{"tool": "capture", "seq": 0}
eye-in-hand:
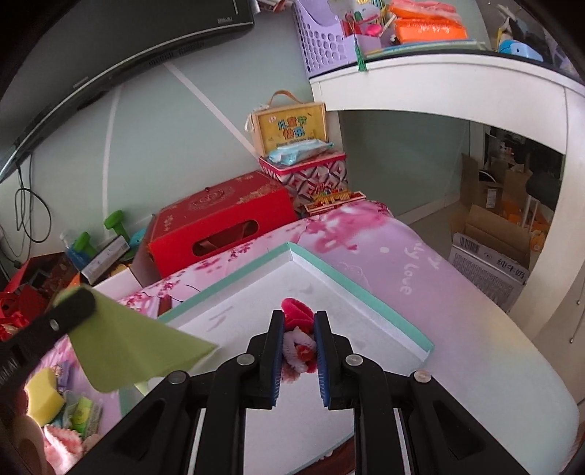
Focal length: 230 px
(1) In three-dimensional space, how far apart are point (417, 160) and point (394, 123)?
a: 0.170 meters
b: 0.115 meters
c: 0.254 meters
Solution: c
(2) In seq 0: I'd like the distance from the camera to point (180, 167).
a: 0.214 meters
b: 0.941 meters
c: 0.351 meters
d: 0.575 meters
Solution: d
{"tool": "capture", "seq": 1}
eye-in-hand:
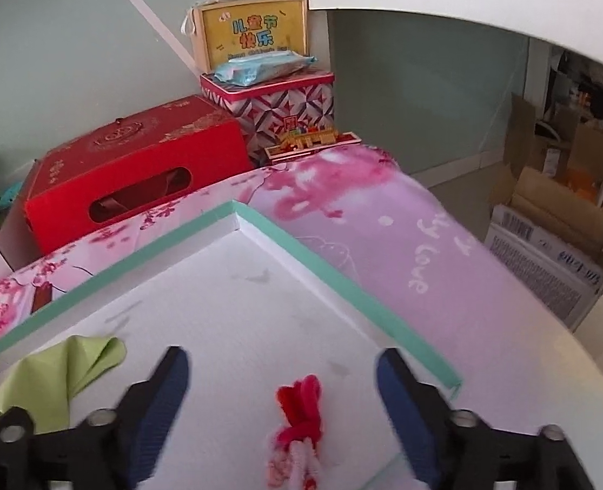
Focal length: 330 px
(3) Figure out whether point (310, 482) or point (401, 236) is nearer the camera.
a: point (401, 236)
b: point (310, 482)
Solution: b
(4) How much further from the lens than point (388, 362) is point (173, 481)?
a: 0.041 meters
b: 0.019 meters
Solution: a
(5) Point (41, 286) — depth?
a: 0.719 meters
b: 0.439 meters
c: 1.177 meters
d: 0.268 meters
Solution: d
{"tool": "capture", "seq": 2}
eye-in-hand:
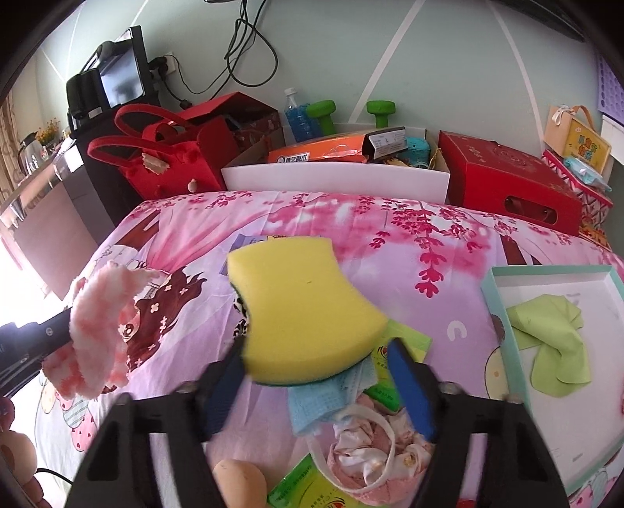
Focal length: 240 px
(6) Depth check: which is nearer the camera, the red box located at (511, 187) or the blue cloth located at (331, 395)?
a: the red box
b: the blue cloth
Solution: b
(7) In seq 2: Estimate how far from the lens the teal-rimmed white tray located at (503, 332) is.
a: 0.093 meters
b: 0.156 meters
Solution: b
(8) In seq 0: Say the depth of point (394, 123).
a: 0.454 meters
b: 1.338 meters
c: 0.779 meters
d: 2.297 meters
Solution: c
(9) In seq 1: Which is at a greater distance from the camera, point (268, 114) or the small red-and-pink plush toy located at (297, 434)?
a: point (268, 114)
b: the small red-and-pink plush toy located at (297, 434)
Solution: a
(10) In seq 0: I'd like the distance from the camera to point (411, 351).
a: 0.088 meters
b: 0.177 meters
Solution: b
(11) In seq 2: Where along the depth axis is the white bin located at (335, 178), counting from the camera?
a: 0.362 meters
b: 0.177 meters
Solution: a
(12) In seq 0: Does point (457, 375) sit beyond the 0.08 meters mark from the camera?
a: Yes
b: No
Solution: a
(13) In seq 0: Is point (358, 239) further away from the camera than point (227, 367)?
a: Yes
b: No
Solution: a
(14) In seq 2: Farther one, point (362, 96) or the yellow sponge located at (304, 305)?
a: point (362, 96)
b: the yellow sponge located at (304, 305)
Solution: a
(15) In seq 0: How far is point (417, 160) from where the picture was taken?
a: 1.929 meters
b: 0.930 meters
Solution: b
